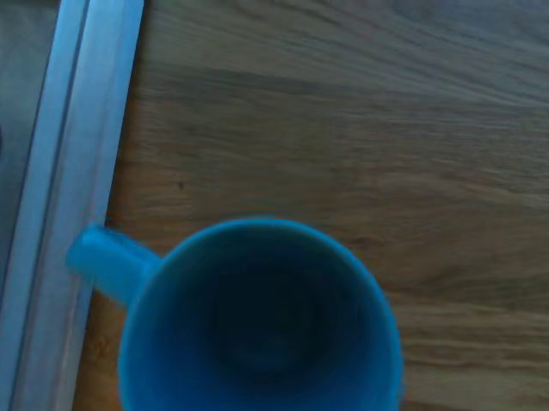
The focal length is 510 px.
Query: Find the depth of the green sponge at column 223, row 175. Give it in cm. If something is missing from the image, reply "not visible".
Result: not visible
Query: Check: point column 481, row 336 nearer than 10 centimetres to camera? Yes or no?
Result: no
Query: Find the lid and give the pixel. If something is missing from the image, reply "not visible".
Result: not visible
